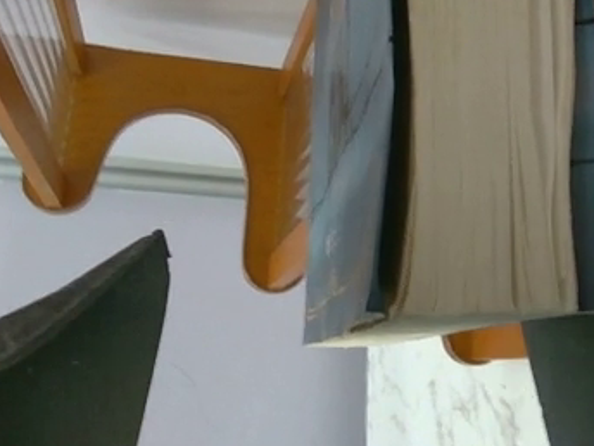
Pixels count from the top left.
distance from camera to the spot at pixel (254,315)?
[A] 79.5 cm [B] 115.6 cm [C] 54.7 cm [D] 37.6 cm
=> A
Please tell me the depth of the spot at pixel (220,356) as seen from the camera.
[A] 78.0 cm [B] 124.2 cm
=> A
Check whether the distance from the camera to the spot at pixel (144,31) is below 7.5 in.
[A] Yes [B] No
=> B
